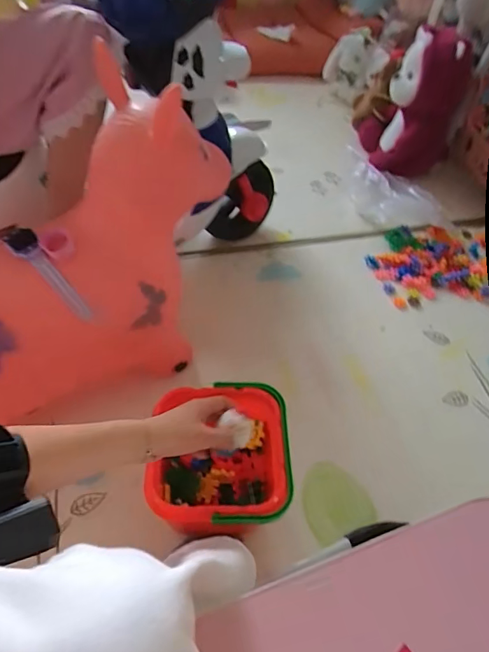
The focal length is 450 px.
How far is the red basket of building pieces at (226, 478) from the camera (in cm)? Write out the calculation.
Opposite edges: (219, 382), (219, 534)
Physical size: about 20.8 cm
Apparent size = 534 - 382 = 152 px
Depth = focal length * physical size / apparent size = 450 * 20.8 / 152 = 61.6 cm
